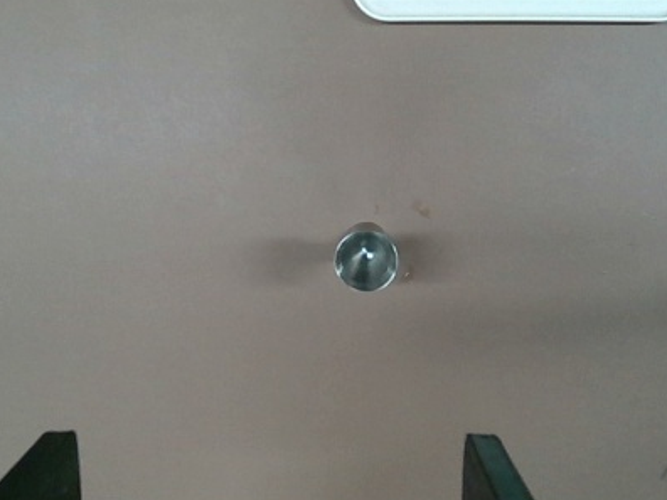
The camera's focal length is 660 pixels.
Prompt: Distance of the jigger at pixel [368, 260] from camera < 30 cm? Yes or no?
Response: no

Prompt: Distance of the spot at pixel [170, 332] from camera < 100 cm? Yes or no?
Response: yes

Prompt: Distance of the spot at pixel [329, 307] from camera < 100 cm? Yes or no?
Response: yes

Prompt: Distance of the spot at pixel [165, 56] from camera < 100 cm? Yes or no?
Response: yes

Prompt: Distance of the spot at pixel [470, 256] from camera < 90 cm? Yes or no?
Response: yes

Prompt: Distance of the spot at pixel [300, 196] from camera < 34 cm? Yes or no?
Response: no

